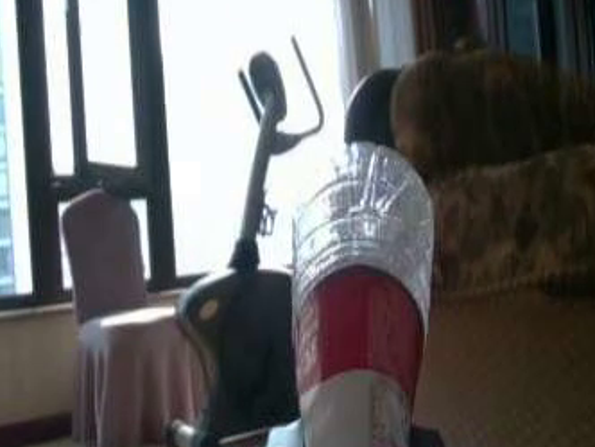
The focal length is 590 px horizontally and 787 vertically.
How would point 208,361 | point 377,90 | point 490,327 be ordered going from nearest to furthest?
point 490,327
point 377,90
point 208,361

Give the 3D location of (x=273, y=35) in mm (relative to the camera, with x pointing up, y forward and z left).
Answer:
(901, 3777, 150)

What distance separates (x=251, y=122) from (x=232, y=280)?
134.6 cm

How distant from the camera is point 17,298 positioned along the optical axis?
2.90 metres

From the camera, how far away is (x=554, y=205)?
3.427ft

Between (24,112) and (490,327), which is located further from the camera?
(24,112)

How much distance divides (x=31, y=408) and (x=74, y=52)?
138.1cm

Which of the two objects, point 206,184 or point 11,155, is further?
point 206,184

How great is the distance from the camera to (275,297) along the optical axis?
2535 millimetres

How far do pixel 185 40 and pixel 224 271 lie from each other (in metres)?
1.45

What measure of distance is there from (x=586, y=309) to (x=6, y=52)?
286.5 cm

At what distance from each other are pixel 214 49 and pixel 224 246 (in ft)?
2.95

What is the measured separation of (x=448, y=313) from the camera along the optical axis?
1459 millimetres

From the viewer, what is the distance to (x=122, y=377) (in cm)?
248.6

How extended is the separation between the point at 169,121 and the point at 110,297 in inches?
34.66

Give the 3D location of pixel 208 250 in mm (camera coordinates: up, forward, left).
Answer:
(-120, 3437, 515)

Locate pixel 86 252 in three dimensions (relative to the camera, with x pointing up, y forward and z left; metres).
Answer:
(-0.107, 2.879, 1.022)

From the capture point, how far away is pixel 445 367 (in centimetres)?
146.3

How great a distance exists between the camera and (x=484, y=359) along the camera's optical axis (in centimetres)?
135.4

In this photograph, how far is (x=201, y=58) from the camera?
3.53m

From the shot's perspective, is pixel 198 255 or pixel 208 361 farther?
pixel 198 255

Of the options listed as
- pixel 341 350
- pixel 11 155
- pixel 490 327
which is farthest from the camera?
pixel 11 155

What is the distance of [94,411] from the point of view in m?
2.58
